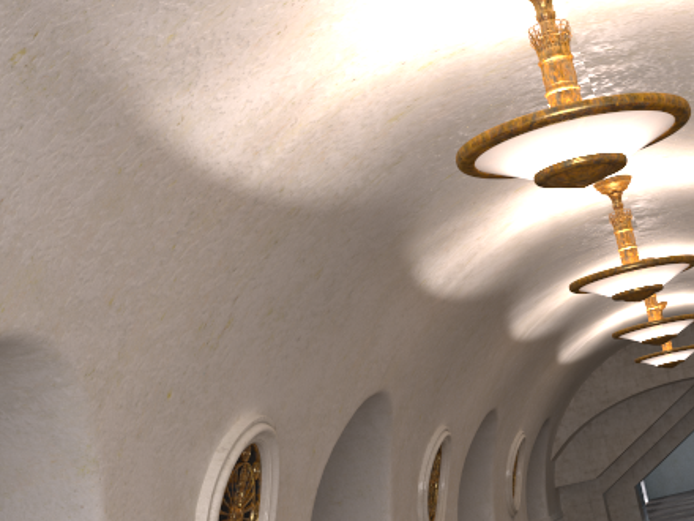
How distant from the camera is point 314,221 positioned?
7.64m

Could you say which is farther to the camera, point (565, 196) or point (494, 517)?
point (494, 517)

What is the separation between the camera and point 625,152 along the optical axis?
5721 millimetres

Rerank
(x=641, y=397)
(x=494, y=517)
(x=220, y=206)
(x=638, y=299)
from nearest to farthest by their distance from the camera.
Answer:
1. (x=220, y=206)
2. (x=638, y=299)
3. (x=494, y=517)
4. (x=641, y=397)

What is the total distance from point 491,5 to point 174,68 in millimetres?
1669

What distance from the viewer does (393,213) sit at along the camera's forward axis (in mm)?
8569

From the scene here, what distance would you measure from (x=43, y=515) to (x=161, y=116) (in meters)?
2.23

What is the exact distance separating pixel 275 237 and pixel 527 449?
14580 mm

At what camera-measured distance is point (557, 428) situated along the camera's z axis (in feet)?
80.7

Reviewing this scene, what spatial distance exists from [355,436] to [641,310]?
909 cm

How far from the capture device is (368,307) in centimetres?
965

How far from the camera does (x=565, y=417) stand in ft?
80.9

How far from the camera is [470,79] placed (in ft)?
23.5

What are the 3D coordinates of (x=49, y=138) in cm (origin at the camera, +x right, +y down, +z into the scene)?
(-100, -41, 498)

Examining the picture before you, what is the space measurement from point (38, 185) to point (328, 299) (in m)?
3.83

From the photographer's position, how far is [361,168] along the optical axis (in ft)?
24.7

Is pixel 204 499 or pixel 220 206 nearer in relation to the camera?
pixel 220 206

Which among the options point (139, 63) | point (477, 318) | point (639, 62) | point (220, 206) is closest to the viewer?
point (139, 63)

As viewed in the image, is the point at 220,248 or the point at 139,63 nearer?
the point at 139,63

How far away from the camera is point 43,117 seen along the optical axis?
15.9ft

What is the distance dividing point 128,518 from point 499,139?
9.19 ft

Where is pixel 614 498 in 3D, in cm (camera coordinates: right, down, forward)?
(517, 461, 2664)

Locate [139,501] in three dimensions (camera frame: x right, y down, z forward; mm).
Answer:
(-1017, 1193, 7066)
